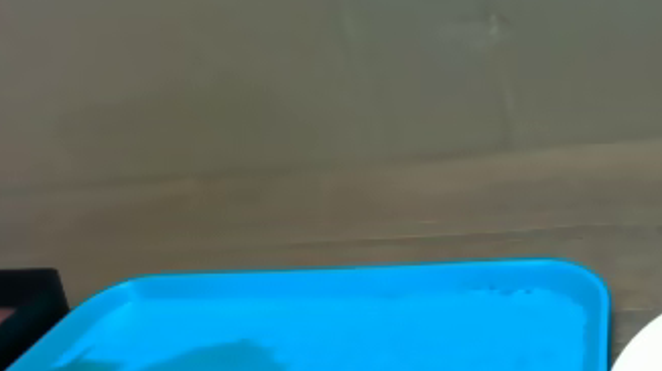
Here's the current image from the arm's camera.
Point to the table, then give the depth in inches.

<380, 226>, 22 in

